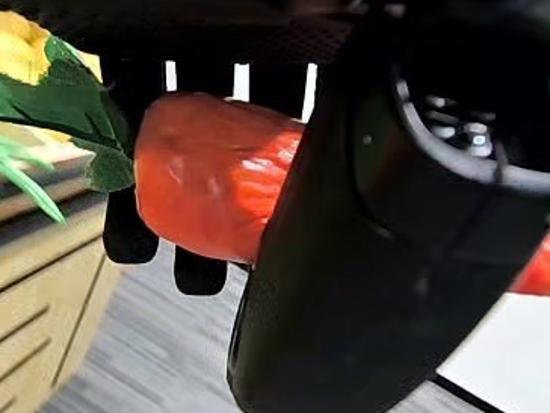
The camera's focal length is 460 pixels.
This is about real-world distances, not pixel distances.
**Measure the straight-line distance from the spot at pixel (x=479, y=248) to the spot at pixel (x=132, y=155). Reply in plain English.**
The 3D distance between the spot at pixel (x=479, y=248) and the spot at pixel (x=132, y=155) comes to 9.2 centimeters.

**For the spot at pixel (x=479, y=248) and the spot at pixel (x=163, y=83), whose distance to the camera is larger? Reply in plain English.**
Checking the spot at pixel (x=479, y=248) against the spot at pixel (x=163, y=83), the farther from the camera turns out to be the spot at pixel (x=163, y=83).

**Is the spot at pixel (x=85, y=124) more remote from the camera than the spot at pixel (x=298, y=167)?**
yes

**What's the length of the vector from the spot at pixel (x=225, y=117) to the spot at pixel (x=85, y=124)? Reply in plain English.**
Between the spot at pixel (x=225, y=117) and the spot at pixel (x=85, y=124), the distance is 3.9 centimeters.

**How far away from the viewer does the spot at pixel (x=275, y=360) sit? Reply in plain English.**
The depth at the spot at pixel (x=275, y=360) is 7.6 centimeters.

